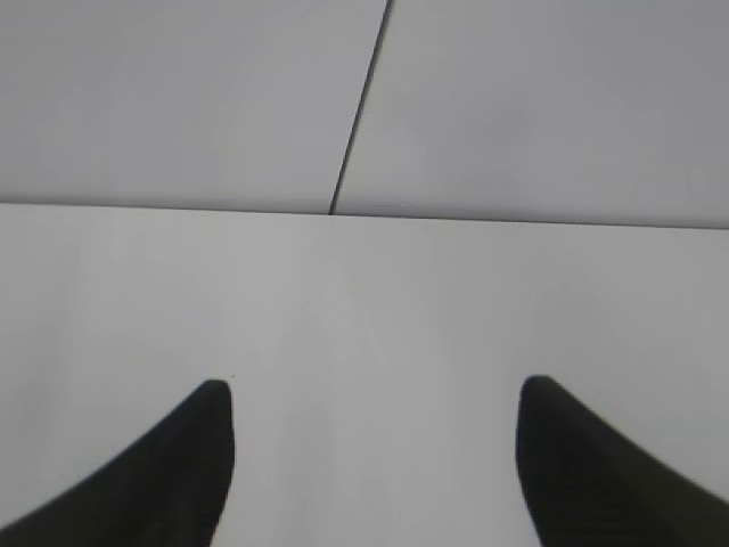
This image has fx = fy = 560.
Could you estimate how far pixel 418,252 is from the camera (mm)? 379 mm.
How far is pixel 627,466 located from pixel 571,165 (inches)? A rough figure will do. 13 in.
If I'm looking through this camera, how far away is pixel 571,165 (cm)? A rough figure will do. 38 cm.
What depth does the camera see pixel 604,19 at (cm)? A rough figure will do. 29 cm.
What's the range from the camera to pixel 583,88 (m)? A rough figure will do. 0.32 m.
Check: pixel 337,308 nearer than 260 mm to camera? No.
